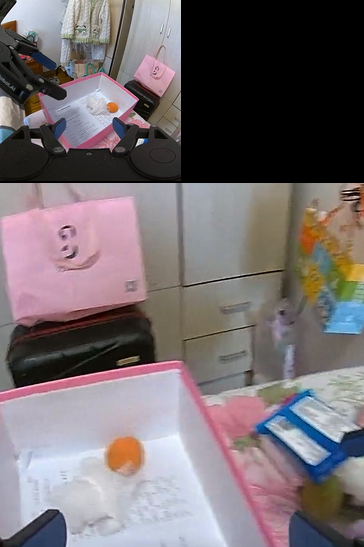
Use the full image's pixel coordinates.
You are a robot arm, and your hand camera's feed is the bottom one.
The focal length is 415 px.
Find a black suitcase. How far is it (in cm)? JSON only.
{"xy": [80, 349], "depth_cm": 93.0}
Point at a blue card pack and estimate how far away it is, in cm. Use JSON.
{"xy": [305, 432], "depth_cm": 44.1}
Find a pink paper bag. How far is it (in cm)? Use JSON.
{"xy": [72, 260], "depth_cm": 88.0}
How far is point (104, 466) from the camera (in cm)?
44.1
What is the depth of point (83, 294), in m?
0.911
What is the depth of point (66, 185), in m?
0.860
